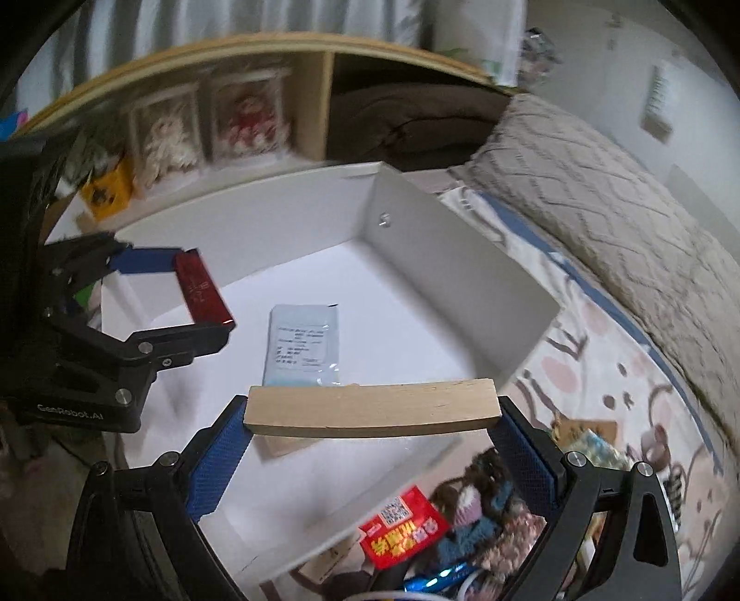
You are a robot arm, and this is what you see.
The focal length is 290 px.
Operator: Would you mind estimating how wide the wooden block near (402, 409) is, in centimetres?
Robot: Somewhere near 1.9 cm.
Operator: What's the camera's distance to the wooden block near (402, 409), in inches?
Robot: Maybe 3.9 in.
